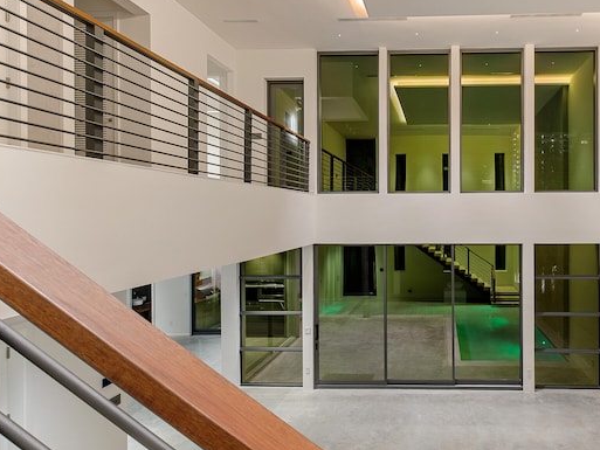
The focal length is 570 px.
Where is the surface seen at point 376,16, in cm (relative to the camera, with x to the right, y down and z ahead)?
(110, -302, 821)

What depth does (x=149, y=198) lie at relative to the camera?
15.3ft

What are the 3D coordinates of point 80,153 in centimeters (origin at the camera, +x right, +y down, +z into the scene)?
(-248, -81, 654)

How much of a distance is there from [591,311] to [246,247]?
273 inches

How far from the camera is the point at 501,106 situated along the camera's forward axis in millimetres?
10579

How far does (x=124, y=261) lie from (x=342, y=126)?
7279mm

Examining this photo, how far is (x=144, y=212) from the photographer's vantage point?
4.59 meters

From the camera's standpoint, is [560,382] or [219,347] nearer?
[560,382]

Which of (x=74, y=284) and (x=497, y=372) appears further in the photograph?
(x=497, y=372)

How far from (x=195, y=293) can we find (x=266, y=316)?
4.53 metres

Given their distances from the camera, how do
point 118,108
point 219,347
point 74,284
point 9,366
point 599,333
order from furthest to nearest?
point 219,347
point 599,333
point 118,108
point 9,366
point 74,284

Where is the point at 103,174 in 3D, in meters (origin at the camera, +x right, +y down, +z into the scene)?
(-1.37, -0.35, 4.05)

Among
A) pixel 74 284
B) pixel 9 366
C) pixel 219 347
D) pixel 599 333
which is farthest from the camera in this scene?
pixel 219 347

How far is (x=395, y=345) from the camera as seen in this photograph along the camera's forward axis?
10774 millimetres

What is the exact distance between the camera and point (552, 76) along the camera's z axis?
10.5m

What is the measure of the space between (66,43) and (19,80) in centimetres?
77

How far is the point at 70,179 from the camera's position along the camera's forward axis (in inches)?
146

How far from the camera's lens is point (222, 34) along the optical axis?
986 cm

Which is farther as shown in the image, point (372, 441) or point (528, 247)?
point (528, 247)

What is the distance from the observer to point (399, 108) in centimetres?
1079

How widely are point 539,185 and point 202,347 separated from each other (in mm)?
8236

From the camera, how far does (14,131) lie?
18.4 feet

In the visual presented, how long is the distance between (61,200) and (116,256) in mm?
718
